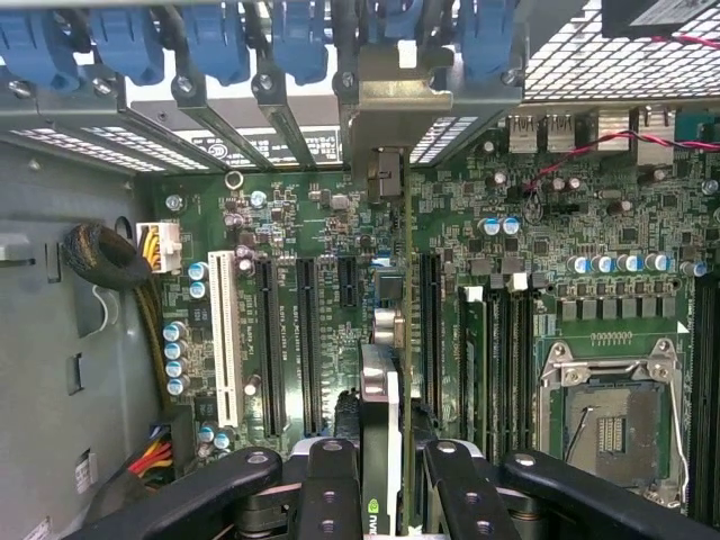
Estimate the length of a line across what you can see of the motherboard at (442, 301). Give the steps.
Real span ≈ 27.5 cm
Edge pixels: (165, 273), (694, 328)
Span in pixels = √((694 − 165)² + (328 − 273)²) = 532 px
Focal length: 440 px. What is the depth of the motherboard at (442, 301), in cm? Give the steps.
Depth = focal length × real span ÷ span in pixels = 440 × 27.5 ÷ 532 = 22.7 cm
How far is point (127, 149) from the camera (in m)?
0.155
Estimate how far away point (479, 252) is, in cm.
22.4
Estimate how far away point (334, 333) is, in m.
0.226
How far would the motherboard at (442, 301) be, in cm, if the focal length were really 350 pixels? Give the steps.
Depth = focal length × real span ÷ span in pixels = 350 × 27.5 ÷ 532 = 18.1 cm
